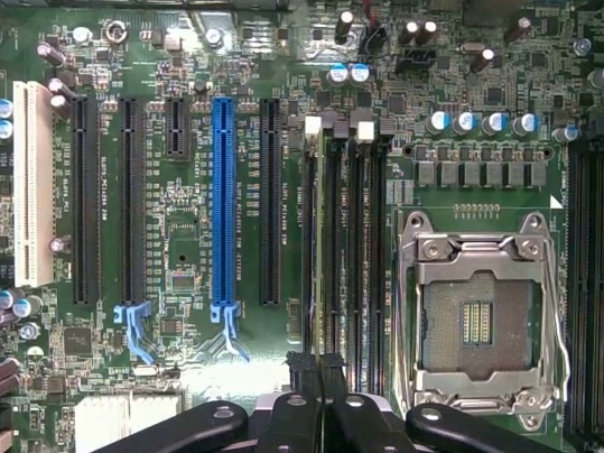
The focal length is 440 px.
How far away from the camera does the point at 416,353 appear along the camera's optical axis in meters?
0.201

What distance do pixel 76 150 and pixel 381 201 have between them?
0.137m

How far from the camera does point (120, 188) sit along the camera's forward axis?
7.76 inches

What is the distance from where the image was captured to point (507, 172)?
0.203 meters

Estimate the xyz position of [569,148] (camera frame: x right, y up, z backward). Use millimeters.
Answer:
(125, 36, -205)

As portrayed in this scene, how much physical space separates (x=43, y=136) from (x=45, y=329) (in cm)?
8.6

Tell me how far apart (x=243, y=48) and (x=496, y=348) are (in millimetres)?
180

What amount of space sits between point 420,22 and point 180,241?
0.145 metres

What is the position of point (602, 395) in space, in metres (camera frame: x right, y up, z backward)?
(0.142, -0.080, -0.206)

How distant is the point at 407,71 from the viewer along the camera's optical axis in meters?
0.203

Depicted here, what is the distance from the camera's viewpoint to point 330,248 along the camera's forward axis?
20.0cm

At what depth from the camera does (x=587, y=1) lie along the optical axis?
0.202 meters

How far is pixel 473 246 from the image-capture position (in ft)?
0.659

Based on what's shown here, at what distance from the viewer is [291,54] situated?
0.200m

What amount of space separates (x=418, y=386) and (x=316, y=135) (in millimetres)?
121

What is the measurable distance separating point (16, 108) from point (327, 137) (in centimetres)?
13.2

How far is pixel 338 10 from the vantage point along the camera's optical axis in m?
0.201

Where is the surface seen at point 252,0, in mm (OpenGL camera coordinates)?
(-21, 98, -191)
